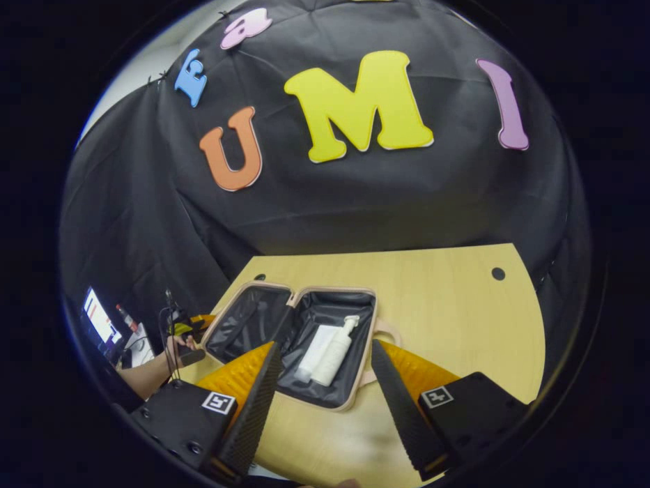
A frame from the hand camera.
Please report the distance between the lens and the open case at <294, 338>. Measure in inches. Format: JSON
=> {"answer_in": 20.9}
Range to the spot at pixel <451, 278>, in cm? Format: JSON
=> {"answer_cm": 56.0}
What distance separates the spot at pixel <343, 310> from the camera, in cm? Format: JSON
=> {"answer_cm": 57.5}
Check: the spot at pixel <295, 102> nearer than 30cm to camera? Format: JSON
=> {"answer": false}
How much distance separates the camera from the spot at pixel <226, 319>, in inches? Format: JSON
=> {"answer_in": 23.1}
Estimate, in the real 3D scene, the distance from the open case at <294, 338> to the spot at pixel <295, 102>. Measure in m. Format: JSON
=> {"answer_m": 0.756}
